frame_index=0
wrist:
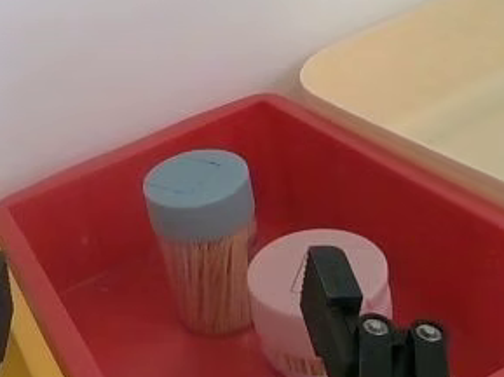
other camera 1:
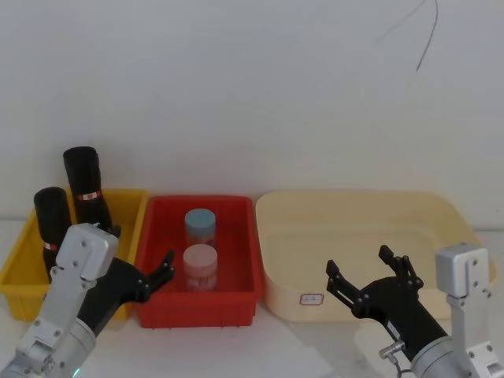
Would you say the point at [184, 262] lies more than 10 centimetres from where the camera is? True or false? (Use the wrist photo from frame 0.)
true
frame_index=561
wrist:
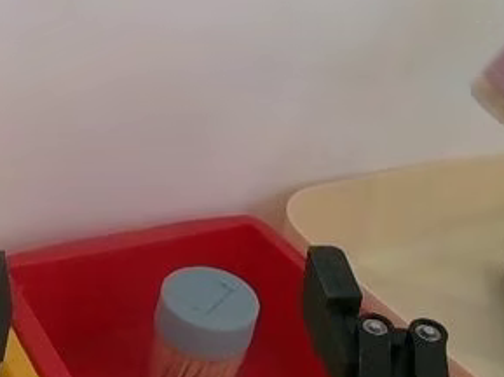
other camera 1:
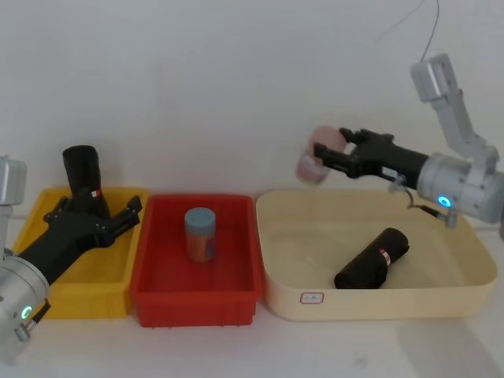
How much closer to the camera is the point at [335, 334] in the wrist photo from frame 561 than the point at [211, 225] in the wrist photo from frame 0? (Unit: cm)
16.3
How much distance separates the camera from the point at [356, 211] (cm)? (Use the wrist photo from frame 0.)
39.4
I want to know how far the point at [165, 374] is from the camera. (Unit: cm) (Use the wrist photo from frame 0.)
34.3
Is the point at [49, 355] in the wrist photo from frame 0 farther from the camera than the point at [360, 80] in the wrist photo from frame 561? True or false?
false
